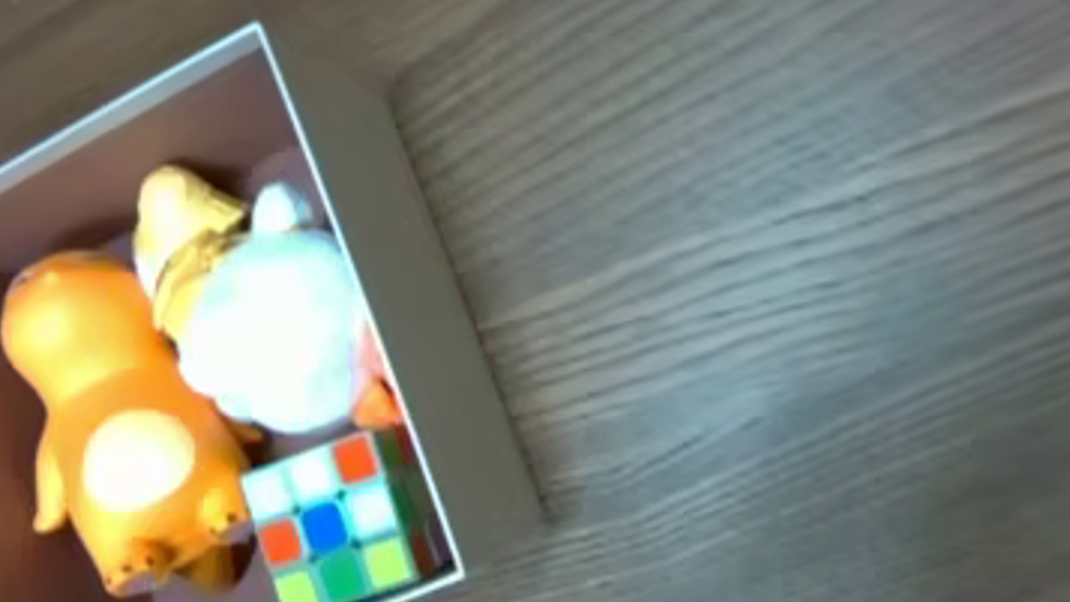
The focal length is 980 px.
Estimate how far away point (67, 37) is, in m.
0.446
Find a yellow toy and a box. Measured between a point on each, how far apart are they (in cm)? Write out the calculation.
Yellow toy: pixel (139, 456), depth ~ 36.3 cm
Box: pixel (259, 115), depth ~ 37.5 cm
Gap across the image ~ 13.7 cm
Depth gap = 37.5 - 36.3 = 1.2 cm
Distance = sqrt(gap across the image**2 + depth gap**2) = sqrt(13.7**2 + 1.2**2) = 13.8 cm
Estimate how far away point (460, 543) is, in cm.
30.3
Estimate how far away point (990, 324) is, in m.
0.345
